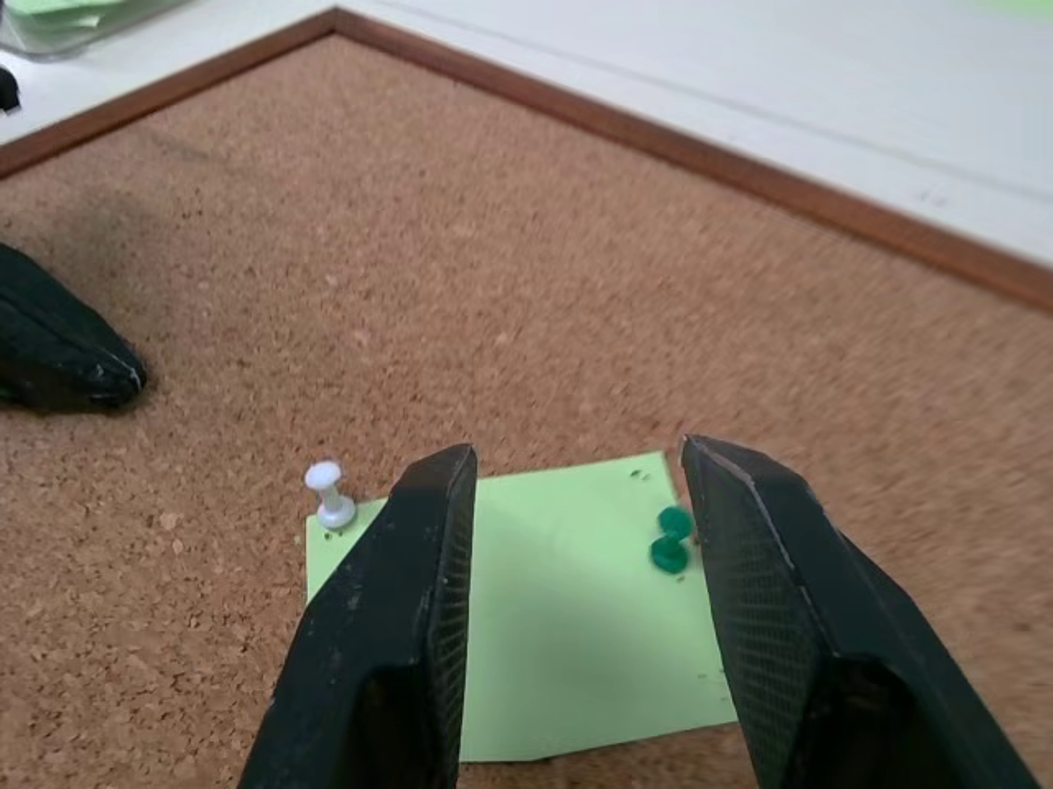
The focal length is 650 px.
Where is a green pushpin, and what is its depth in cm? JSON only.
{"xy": [670, 538], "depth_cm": 12.6}
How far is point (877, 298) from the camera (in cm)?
17.5
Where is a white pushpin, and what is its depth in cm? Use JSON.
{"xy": [331, 492], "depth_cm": 12.8}
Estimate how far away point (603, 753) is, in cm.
10.7
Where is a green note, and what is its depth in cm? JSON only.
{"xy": [560, 633], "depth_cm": 11.9}
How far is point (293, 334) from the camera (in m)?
0.17
